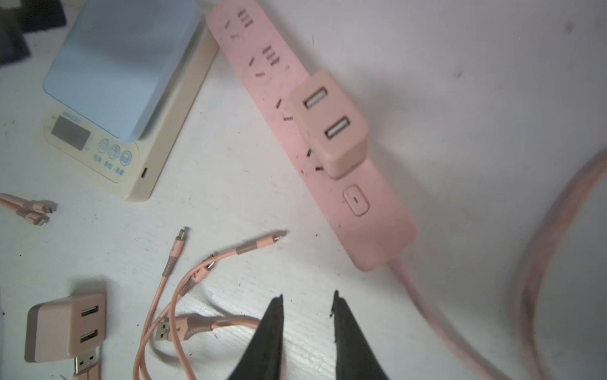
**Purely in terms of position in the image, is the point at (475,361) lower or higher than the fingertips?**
In the image, the point at (475,361) appears lower than the fingertips.

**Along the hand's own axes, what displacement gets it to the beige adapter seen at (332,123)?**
Head 0.011 meters right, 0.069 meters up and 0.039 meters forward.

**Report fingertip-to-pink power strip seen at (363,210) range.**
That's about 0.065 meters.

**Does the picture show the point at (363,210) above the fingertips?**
Yes.

